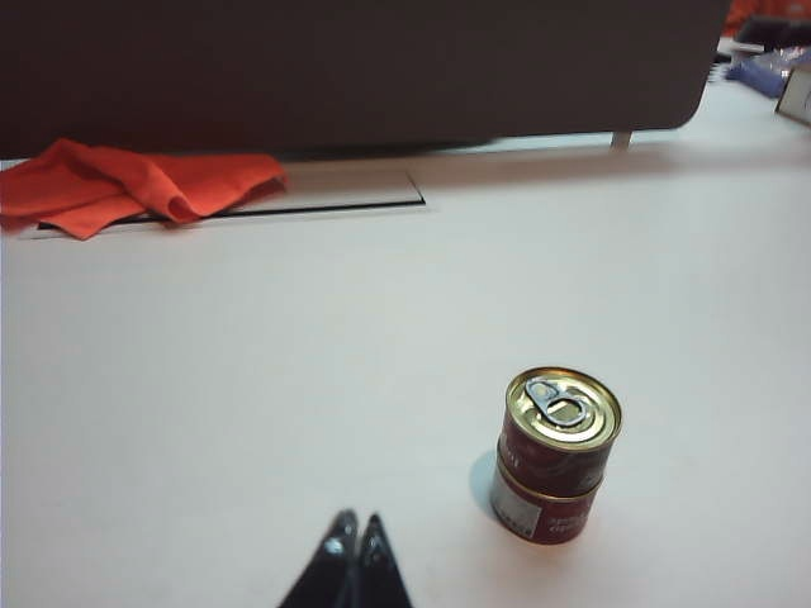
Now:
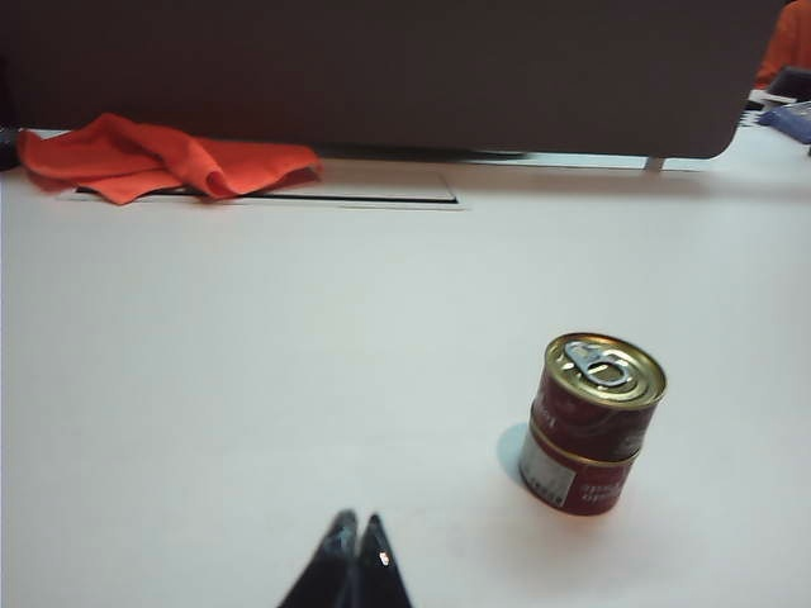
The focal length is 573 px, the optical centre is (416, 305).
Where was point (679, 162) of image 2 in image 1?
[647, 135]
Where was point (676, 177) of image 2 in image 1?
[644, 151]
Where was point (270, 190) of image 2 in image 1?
[235, 207]
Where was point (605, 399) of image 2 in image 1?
[562, 442]
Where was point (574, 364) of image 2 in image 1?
[534, 403]
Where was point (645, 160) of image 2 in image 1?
[612, 135]
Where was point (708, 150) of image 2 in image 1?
[676, 119]
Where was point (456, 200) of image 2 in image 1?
[423, 201]
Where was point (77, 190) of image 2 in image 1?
[39, 227]
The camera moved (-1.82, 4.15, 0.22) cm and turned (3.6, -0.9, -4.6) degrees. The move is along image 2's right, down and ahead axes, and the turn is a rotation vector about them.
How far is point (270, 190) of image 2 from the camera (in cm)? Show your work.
In image 1: (235, 207)
Lens distortion: small
Corrected for the turn = (235, 207) rotated by (-3.6, 0.9, 4.6) degrees = (253, 230)
Shift in y = 230 − 190 = 40 px
Pixels from centre = 230 − 305 = -75 px
Depth = (focal length × move down − pixels from centre × move ahead) / shift = (573 × 4.15 − (-75) × 0.22) / 40 = (2377.95 − (-16.5)) / 40 = 2394.45 / 40 = 59.9 cm
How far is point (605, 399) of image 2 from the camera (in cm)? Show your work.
In image 1: (562, 442)
Lens distortion: small
Corrected for the turn = (562, 442) rotated by (-3.6, 0.9, 4.6) degrees = (561, 493)
Shift in y = 493 − 399 = 94 px
Pixels from centre = 493 − 305 = 188 px
Depth = (focal length × move down − pixels from centre × move ahead) / shift = (573 × 4.15 − 188 × 0.22) / 94 = (2377.95 − 41.36) / 94 = 2336.59 / 94 = 24.9 cm
